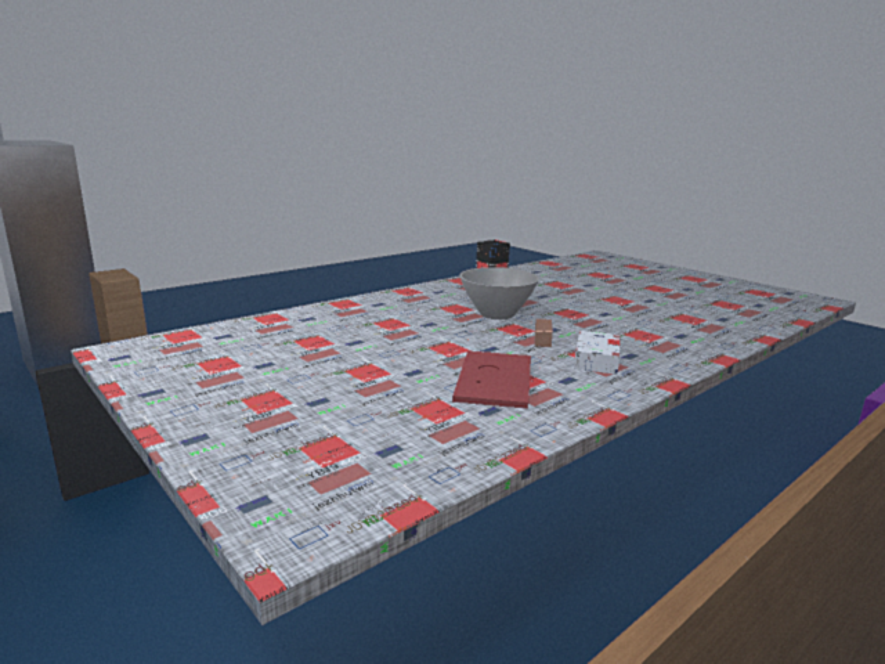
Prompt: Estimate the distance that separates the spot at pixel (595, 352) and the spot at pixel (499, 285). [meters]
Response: 0.410 metres

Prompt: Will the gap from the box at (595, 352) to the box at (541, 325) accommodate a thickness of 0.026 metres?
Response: yes

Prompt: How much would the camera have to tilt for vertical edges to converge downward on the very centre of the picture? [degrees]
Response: 71°

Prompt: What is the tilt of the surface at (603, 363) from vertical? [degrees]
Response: 0°

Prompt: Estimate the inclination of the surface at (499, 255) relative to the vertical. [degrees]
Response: 0°

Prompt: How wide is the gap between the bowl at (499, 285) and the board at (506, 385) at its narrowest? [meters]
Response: 0.199 metres

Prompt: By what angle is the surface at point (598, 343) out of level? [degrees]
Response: 0°

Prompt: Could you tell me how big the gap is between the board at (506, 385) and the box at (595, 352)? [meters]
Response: 0.077 metres

